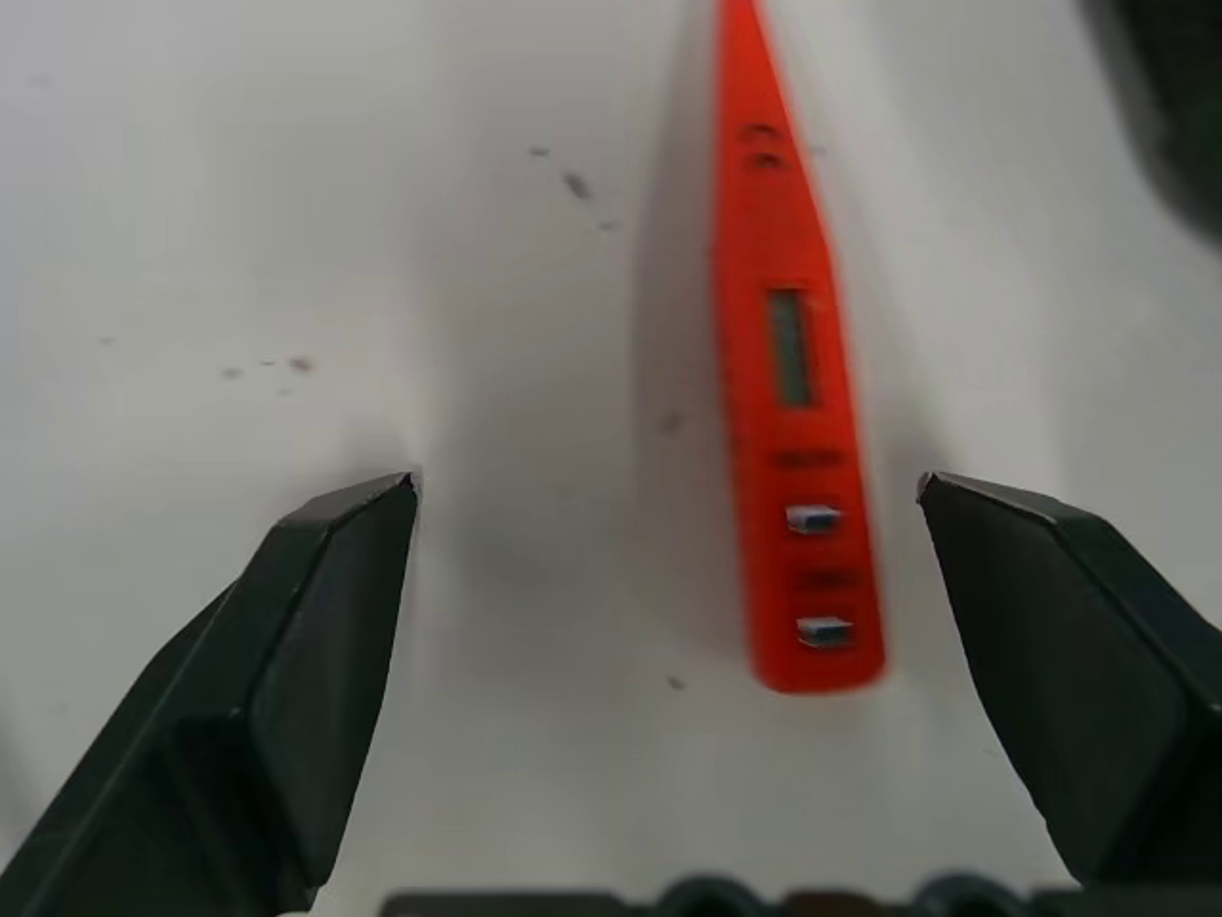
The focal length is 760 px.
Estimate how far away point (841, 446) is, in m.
0.094
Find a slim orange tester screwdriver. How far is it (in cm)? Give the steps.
Position in the image: (791, 362)
Opposite edges: (722, 351), (845, 338)
Apparent size = sqrt((845 - 722)^2 + (351 - 338)^2) = 124 px
Real size: about 1.6 cm
Depth = focal length * real size / apparent size = 760 * 1.6 / 124 = 9.8 cm
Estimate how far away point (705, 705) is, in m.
0.100
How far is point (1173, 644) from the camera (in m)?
0.063
